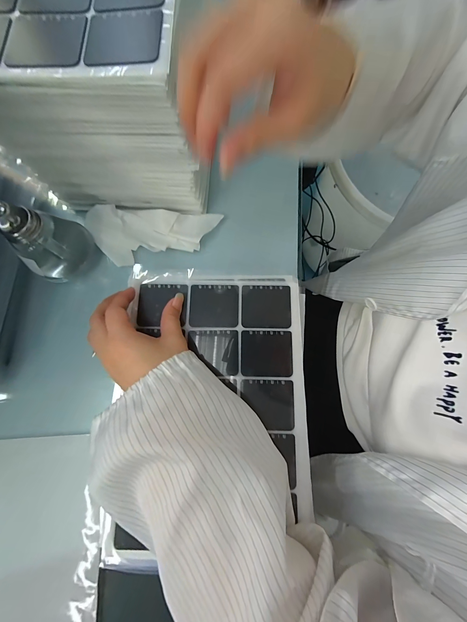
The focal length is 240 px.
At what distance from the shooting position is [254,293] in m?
0.279

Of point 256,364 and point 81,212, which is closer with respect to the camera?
point 256,364

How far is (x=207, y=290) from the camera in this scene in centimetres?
28.2

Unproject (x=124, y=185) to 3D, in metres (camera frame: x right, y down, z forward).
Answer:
(-0.131, -0.152, 0.293)

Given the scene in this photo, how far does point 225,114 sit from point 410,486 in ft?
0.950

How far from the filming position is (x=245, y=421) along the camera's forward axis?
0.205 meters

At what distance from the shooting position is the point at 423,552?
0.181 m

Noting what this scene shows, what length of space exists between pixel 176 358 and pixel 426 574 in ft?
0.832

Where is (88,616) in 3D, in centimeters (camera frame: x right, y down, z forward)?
(-14.3, 30.1, 23.9)

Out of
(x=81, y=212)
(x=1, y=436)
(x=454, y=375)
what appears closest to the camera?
(x=454, y=375)

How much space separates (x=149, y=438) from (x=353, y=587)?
18.5cm

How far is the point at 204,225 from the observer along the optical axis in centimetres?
32.7

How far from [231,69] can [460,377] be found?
27.0 cm

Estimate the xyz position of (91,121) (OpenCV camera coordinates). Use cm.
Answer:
(-12.6, -16.8, 21.6)

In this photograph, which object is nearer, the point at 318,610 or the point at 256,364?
the point at 318,610

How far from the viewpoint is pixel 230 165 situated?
16.6 cm

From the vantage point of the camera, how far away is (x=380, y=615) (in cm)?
17.8

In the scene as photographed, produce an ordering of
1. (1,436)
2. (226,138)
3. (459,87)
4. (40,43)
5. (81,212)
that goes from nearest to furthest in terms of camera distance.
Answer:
(226,138) < (459,87) < (1,436) < (81,212) < (40,43)

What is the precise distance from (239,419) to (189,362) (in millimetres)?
63

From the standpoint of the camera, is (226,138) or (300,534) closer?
(226,138)

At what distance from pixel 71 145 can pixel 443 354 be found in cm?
39.9

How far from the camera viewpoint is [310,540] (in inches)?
8.31

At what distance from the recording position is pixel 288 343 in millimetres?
266
